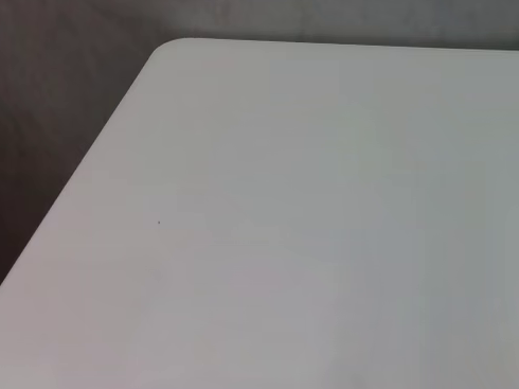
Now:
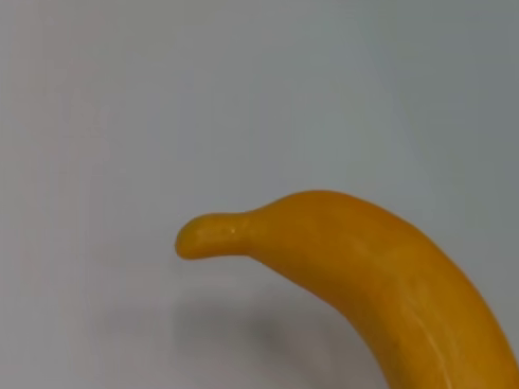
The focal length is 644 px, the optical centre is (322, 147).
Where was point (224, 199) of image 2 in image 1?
out of view
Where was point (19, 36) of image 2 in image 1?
[504, 141]
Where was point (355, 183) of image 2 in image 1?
out of view
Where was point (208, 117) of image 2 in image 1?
out of view
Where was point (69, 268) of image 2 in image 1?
out of view
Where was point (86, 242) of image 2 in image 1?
out of view
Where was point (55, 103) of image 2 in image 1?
out of view
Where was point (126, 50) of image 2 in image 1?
out of view
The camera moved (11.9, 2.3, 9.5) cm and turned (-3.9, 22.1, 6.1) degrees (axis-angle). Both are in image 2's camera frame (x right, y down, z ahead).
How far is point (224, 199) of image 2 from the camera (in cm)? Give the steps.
In image 1: out of view, so can't triangulate
Depth: about 30.5 cm
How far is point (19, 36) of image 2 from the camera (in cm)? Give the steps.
In image 1: (504, 141)
Lens distortion: small
With the camera's turn undone = (504, 141) rotated by (3.9, -22.1, -6.1) degrees = (247, 92)
Disparity in x = 247 - 19 = 228 px
Pixels from centre = 247 - 322 = -75 px
Depth = (focal length * move right - pixels from centre * move ahead) / disparity = (644 * 11.9 - (-75) * 9.5) / 228 = (7663.6 - (-712.5)) / 228 = 8376.1 / 228 = 36.7 cm
